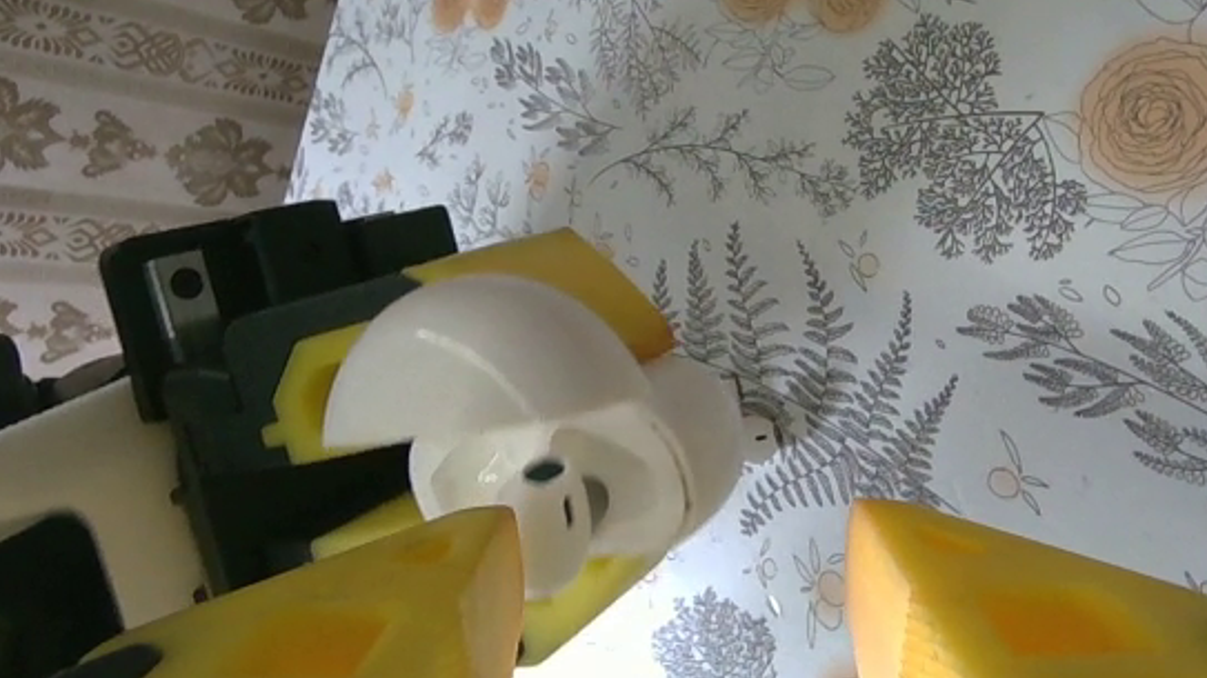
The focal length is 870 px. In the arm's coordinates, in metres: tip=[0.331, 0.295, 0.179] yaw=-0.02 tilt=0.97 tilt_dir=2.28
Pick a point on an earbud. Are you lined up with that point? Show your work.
Earbud: at (550, 503)
Where the gripper would land if lowered straight down: (1155, 462)
Offset right in the picture ≈ -0.019 m
Offset up in the picture ≈ 0.004 m
Picture right, in the arm's axes = (cos(yaw), sin(yaw)) = (cos(-0.02), sin(-0.02)) = (1.000, -0.020)
Picture up, in the arm's axes = (-sin(yaw), cos(yaw)) = (0.020, 1.000)
Move = offset right × picture right + offset up × picture up = -0.019 × (1.000, -0.020) + 0.004 × (0.020, 1.000) = (-0.019, 0.004) m
Goal = tip + move = (0.331, 0.295) + (-0.019, 0.004) = (0.312, 0.299) m
Distance to move = √((-0.019)² + 0.004²) = 0.019 m
Lined up (within 0.02 m)? 0.019 < 0.02, so yes
